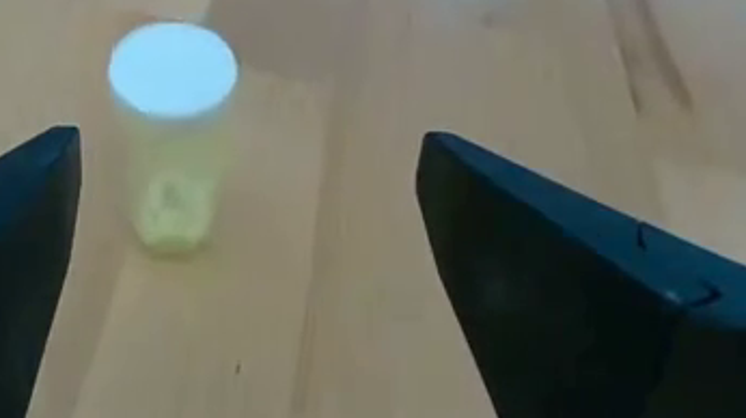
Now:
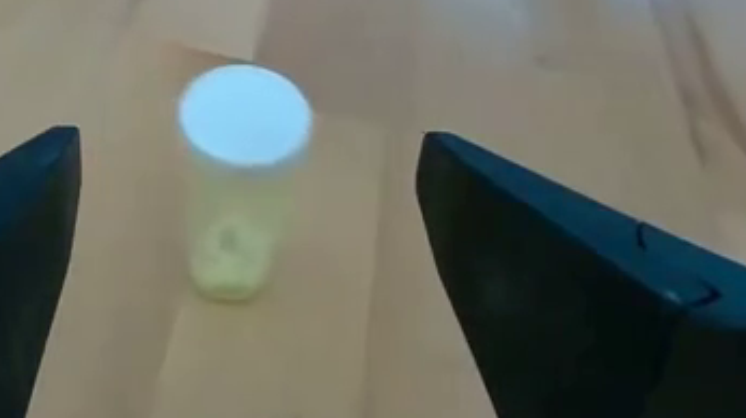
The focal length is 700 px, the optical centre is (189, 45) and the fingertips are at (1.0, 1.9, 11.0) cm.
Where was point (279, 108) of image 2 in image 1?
[207, 63]
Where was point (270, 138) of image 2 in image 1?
[199, 93]
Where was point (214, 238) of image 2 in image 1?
[155, 193]
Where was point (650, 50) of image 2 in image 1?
[594, 8]
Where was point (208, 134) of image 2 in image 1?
[136, 89]
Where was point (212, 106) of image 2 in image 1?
[139, 62]
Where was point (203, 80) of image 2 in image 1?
[132, 37]
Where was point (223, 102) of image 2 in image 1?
[150, 58]
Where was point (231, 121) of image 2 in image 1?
[159, 77]
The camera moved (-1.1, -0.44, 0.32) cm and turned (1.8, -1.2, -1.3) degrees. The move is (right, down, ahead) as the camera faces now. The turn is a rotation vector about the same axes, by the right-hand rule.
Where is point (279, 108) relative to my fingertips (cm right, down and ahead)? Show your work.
Match in image 1: (207, 63)
Lens distortion: small
With the camera's turn undone = (207, 63) rotated by (-1.8, 1.2, 1.3) degrees = (221, 86)
Shift in x = 221 − 279 = -58 px
Pixels from centre = 221 − 189 = 32 px
Depth = (focal length × move right − pixels from centre × move ahead) / shift = (700 × (-1.1) − 32 × 0.32) / (-58) = (-770 − 10.24) / (-58) = -780.24 / (-58) = 13.5 cm
Right of the camera = (x − centre x) × depth / focal length = (279 − 189) × 13.5 / 700 = 1.7 cm
Down from the camera = (y − centre y) × depth / focal length = (108 − 45) × 13.5 / 700 = 1.2 cm
From the fingertips = (right, down, depth) − fingertips = (1.7, 1.2, 13.5) − (1.0, 1.9, 11.0) = (0.7, -0.7, 2.5) cm
Between the fingers? no
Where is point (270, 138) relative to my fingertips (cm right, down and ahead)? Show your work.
Match in image 1: (199, 93)
Lens distortion: small
With the camera's turn undone = (199, 93) rotated by (-1.8, 1.2, 1.3) degrees = (212, 116)
Shift in x = 212 − 270 = -58 px
Pixels from centre = 212 − 189 = 23 px
Depth = (focal length × move right − pixels from centre × move ahead) / shift = (700 × (-1.1) − 23 × 0.32) / (-58) = (-770 − 7.36) / (-58) = -777.36 / (-58) = 13.4 cm
Right of the camera = (x − centre x) × depth / focal length = (270 − 189) × 13.4 / 700 = 1.6 cm
Down from the camera = (y − centre y) × depth / focal length = (138 − 45) × 13.4 / 700 = 1.8 cm
From the fingertips = (right, down, depth) − fingertips = (1.6, 1.8, 13.4) − (1.0, 1.9, 11.0) = (0.6, -0.1, 2.4) cm
Between the fingers? no
